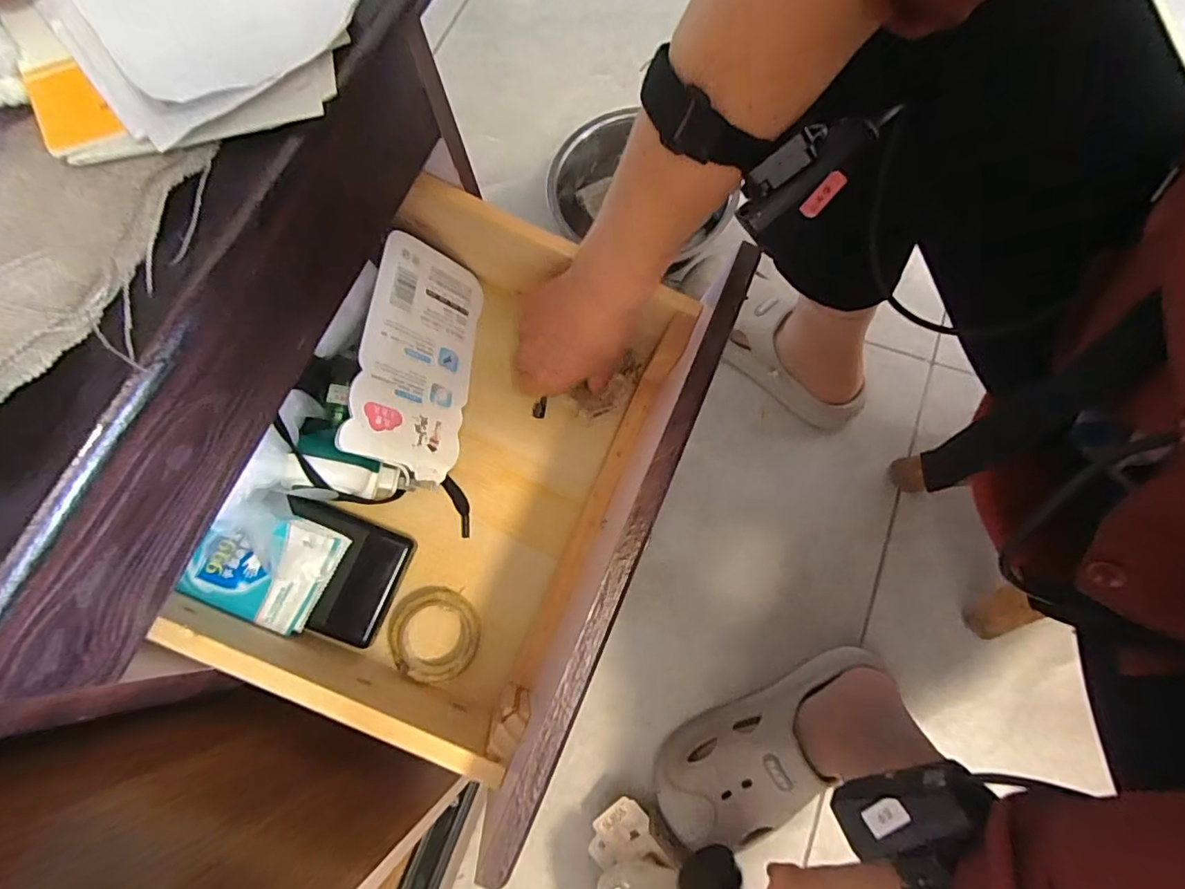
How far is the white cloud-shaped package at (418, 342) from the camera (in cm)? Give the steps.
Endpoints: (445, 255), (393, 467)
Real span ≈ 16.0 cm
Span in pixels = √((445 - 393)² + (467 - 255)²) = 218 px
Focal length ≈ 540 px
Depth = focal length × real span / span in pixels = 540 × 16.0 / 218 = 39.6 cm
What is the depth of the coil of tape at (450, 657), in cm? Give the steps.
Endpoints: (433, 586), (433, 685)
Real span ≈ 7.0 cm
Span in pixels = 685 - 586 = 99 px
Depth = focal length × real span / span in pixels = 540 × 7.0 / 99 = 38.2 cm
